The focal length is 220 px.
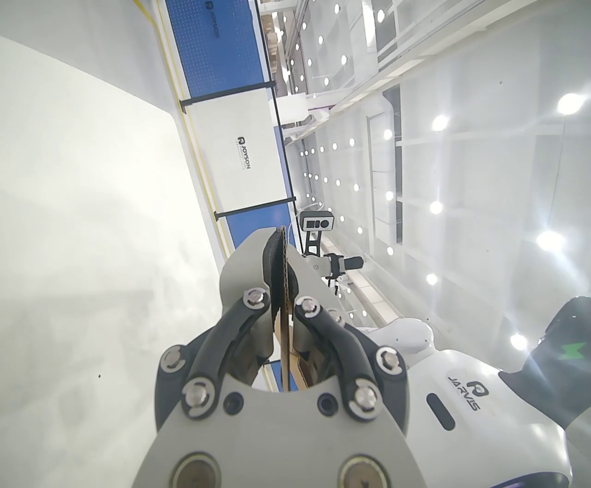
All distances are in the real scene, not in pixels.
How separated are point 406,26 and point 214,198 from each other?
4370 mm

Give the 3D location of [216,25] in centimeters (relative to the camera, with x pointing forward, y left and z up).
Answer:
(231.7, 74.2, 249.9)

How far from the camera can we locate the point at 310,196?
802.7cm

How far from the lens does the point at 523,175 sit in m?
2.888

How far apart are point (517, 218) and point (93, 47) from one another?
16.587 feet

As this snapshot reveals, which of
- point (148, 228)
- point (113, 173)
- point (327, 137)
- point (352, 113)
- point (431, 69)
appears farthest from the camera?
point (327, 137)

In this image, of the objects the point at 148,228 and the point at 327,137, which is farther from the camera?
the point at 327,137

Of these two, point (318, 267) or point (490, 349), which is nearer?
point (318, 267)

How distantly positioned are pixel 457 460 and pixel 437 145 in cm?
502.8

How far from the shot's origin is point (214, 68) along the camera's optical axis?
2.475 meters

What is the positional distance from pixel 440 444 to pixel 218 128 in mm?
3167

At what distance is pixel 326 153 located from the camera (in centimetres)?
731.8

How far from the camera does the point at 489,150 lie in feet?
10.513

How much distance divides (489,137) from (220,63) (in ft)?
13.058

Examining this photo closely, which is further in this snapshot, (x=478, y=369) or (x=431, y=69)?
(x=431, y=69)

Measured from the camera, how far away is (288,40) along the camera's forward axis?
466.8cm

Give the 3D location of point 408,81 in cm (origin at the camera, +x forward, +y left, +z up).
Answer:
(415.6, -249.9, 328.7)

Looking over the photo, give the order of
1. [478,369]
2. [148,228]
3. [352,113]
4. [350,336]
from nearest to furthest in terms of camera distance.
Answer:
1. [350,336]
2. [148,228]
3. [478,369]
4. [352,113]

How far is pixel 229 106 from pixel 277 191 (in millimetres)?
1168

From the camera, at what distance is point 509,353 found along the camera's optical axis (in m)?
3.469

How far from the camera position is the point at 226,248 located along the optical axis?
3.287 m

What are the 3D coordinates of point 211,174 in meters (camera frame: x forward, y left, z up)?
(2.913, 0.945, 0.975)

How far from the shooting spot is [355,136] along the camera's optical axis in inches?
235.20
